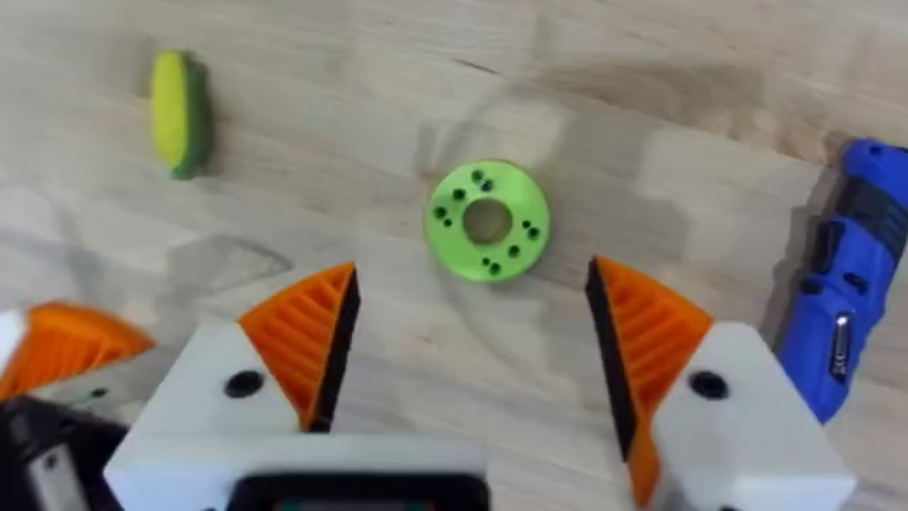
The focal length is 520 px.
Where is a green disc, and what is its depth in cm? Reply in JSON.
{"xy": [487, 220], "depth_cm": 39.3}
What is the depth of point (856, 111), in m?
0.35
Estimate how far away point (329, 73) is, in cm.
38.6
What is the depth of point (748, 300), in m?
0.39
